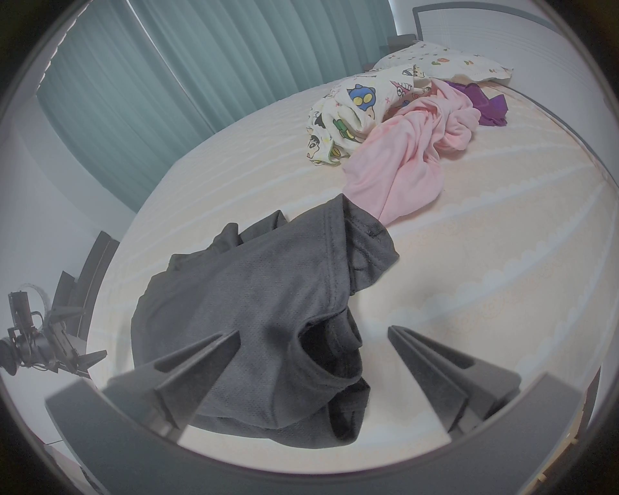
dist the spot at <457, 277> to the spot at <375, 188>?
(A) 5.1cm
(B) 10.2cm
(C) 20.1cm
B
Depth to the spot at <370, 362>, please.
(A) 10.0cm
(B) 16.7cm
A
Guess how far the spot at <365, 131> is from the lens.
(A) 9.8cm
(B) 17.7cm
B
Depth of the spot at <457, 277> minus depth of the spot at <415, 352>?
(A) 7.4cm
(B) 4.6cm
B
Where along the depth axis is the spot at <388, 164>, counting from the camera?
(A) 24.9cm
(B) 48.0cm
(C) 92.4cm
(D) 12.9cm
D
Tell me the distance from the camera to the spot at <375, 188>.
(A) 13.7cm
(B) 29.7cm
A
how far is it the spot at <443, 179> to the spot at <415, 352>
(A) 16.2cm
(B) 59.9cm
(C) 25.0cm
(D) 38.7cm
A
